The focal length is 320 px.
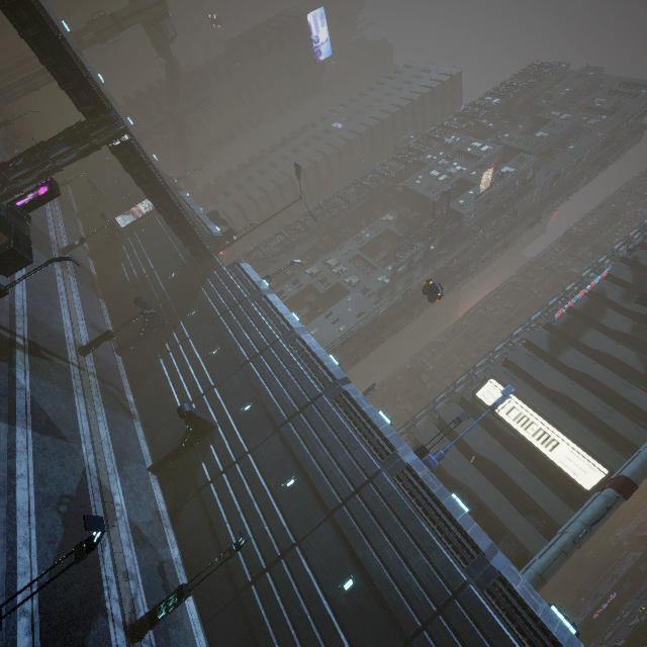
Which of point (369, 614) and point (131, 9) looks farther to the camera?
point (131, 9)

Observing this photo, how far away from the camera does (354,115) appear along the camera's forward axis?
243ft

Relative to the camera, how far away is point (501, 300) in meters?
66.2

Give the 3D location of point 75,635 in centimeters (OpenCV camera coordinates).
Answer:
(-849, 1066, 1106)

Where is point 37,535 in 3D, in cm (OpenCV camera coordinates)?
(-1072, 795, 1215)

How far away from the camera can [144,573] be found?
15.3m

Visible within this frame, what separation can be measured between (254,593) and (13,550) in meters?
10.7

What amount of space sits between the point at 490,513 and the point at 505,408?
8.58 m

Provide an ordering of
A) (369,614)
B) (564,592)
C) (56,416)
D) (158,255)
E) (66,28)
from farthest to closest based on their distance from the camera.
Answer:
(564,592) > (66,28) > (158,255) > (56,416) > (369,614)

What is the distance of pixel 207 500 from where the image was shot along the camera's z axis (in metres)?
19.6

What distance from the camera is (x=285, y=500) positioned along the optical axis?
61.5 ft

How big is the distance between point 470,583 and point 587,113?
71322 mm

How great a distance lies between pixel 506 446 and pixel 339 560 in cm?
1971

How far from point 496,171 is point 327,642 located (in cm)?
5468

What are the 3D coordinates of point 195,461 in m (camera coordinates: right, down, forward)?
(-8.39, 9.06, 21.23)

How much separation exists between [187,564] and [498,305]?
6651 cm

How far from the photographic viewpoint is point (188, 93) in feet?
240

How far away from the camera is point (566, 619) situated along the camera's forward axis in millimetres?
14758

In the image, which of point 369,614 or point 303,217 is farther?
point 303,217

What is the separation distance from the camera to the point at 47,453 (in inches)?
588

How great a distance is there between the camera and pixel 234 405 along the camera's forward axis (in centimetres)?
2311

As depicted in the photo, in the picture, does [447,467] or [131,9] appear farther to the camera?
[131,9]

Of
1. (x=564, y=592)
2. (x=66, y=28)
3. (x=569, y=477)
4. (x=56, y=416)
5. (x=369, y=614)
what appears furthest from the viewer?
(x=564, y=592)
